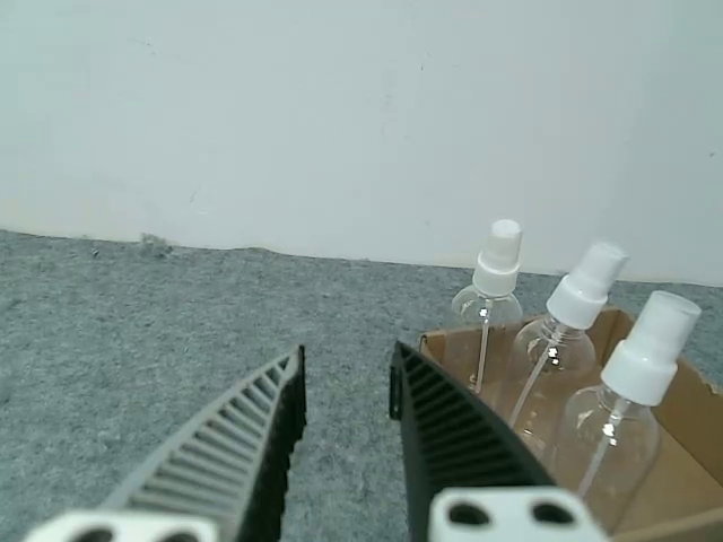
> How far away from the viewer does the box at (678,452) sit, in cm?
40.5 centimeters
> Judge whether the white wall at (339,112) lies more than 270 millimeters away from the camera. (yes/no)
yes
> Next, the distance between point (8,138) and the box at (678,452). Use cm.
74.7 centimeters
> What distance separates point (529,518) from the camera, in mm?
71 millimeters
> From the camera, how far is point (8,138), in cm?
59.0 centimeters
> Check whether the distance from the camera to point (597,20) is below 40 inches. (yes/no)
yes
